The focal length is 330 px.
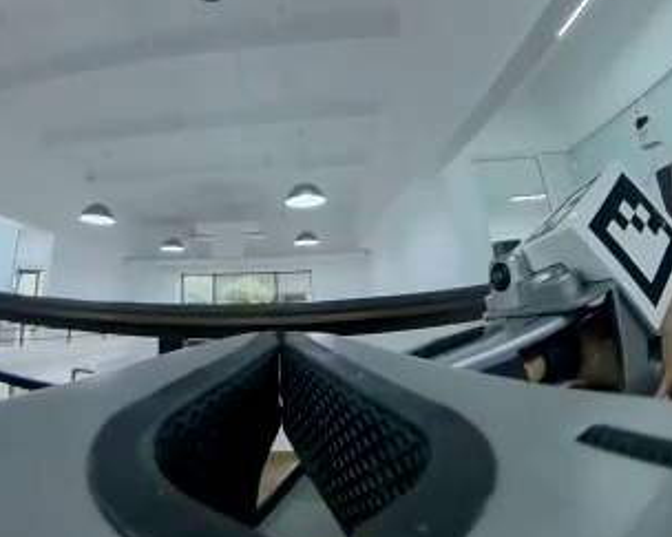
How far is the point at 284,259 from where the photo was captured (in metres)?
7.361

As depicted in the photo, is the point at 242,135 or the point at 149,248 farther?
the point at 149,248

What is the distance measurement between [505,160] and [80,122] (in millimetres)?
6448

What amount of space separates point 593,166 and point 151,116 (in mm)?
6399

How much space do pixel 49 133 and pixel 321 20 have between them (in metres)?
4.903

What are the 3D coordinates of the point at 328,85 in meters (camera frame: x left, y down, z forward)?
(0.048, -2.508, 4.158)

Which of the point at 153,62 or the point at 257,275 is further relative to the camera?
the point at 257,275

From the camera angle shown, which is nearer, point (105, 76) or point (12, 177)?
point (105, 76)

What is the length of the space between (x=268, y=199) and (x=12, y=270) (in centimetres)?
538.4

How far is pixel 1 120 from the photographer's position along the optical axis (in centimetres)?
347.4

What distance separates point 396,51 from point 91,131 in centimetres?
486.5

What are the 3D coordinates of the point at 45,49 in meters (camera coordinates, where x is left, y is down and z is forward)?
(3.547, -2.501, 2.549)

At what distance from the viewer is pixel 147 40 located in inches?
113.63

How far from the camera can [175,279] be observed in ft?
22.462

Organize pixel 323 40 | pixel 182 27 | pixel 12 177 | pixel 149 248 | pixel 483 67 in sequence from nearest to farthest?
pixel 483 67
pixel 182 27
pixel 323 40
pixel 12 177
pixel 149 248

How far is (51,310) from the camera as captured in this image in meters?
0.683

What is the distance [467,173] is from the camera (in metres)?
4.096

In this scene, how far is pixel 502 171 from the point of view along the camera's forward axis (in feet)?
13.949

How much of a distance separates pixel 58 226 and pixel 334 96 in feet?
19.911

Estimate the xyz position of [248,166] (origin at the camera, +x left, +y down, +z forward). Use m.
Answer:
(1.588, -1.834, 5.779)

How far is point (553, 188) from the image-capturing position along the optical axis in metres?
4.241

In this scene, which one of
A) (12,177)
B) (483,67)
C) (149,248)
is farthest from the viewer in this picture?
(149,248)

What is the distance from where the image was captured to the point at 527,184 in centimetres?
428.3
